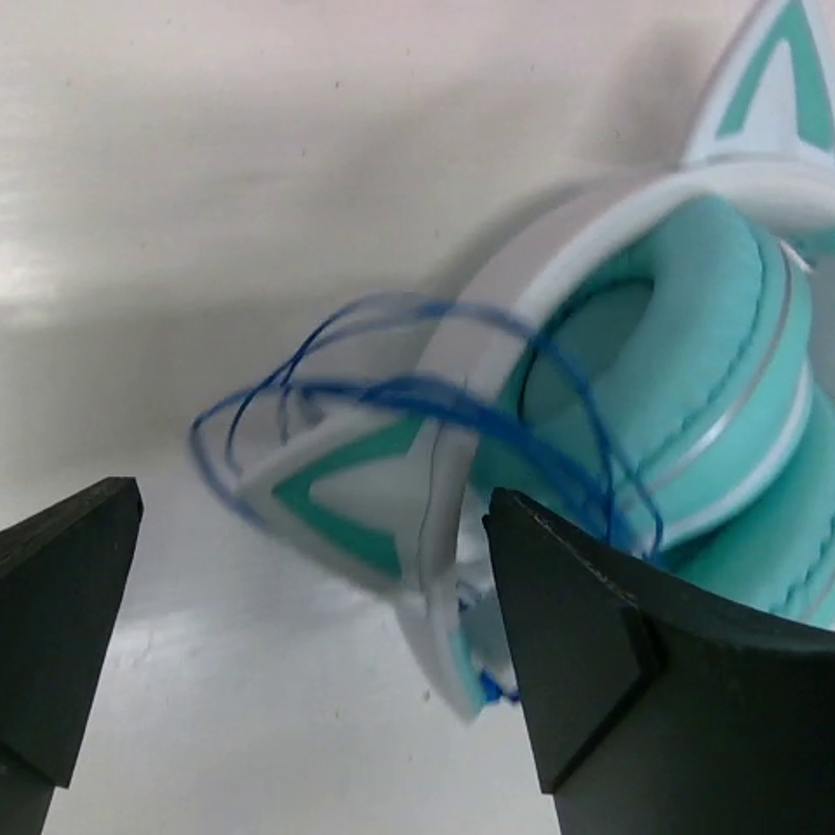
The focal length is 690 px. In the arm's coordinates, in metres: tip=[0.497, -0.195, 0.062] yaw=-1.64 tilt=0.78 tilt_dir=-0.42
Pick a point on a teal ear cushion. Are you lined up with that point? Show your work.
Teal ear cushion: at (794, 557)
Where the gripper would land if lowered vertically: (296, 488)
Gap right in the image ~ 0.100 m
Gap up in the image ~ -0.012 m
Image right, in the arm's axes = (cos(yaw), sin(yaw)) = (cos(-1.64), sin(-1.64)) = (-0.069, -0.998)
Image up, in the arm's axes = (-sin(yaw), cos(yaw)) = (0.998, -0.069)
Move = gap right * image right + gap up * image up = 0.100 * (-0.069, -0.998) + (-0.012) * (0.998, -0.069) = (-0.019, -0.099) m
Goal = tip + move = (0.497, -0.195) + (-0.019, -0.099) = (0.478, -0.294) m
Distance to move = sqrt((-0.019)**2 + (-0.099)**2) = 0.101 m
Lined up (within 0.02 m)? 0.101 >= 0.02, so no
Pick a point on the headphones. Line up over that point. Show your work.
Headphones: at (715, 291)
Where the gripper would land if lowered vertically: (296, 488)
Gap right in the image ~ 0.076 m
Gap up in the image ~ 0.044 m
Image right, in the arm's axes = (cos(yaw), sin(yaw)) = (cos(-1.64), sin(-1.64)) = (-0.069, -0.998)
Image up, in the arm's axes = (-sin(yaw), cos(yaw)) = (0.998, -0.069)
Move = gap right * image right + gap up * image up = 0.076 * (-0.069, -0.998) + 0.044 * (0.998, -0.069) = (0.039, -0.079) m
Goal = tip + move = (0.497, -0.195) + (0.039, -0.079) = (0.536, -0.274) m
Distance to move = sqrt(0.039**2 + (-0.079)**2) = 0.088 m
Lined up to begin with (within 0.02 m)? 0.088 >= 0.02, so no
